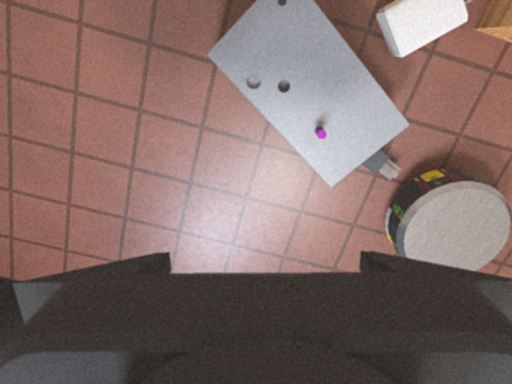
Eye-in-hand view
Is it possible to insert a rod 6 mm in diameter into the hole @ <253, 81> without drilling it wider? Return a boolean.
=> true
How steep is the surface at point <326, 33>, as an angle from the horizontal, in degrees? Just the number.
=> 0
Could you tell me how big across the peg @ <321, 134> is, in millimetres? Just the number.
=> 6
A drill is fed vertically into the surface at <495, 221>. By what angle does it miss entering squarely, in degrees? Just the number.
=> 0
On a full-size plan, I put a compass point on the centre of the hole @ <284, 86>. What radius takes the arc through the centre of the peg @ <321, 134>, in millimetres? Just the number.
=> 36
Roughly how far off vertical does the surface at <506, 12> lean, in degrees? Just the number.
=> 0
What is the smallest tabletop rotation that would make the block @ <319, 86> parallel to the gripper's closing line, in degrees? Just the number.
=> 48
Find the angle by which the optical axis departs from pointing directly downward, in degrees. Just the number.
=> 24
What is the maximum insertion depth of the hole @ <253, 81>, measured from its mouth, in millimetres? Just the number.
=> 4
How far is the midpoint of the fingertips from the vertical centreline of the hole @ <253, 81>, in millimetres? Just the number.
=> 59
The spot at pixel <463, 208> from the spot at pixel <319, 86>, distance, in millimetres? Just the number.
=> 140
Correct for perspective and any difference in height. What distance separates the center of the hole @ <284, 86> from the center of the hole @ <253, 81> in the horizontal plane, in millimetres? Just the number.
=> 19
